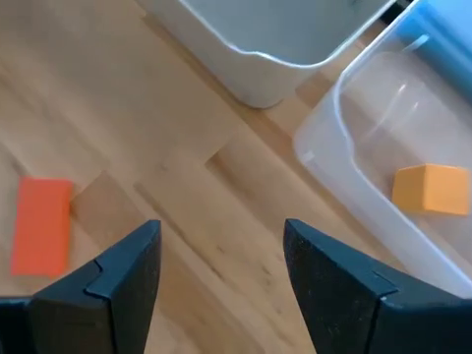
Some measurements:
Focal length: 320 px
Query: The orange block, left of the hand or right of it? Reply in plain English.
Result: With respect to the fingers, the orange block is located on the right.
Query: Compute the lateral displacement of the red bar from the center of the fingertips. Reply in plain English.
Result: The side offset from the fingertips to the red bar works out to 10.8 cm to the left.
Query: find the forward offset of the orange block from the fingertips along the gripper's axis
Reply in plain English.
Result: Ignoring sideways offset, the orange block is ahead of the fingertips along the approach axis by 8.8 cm.
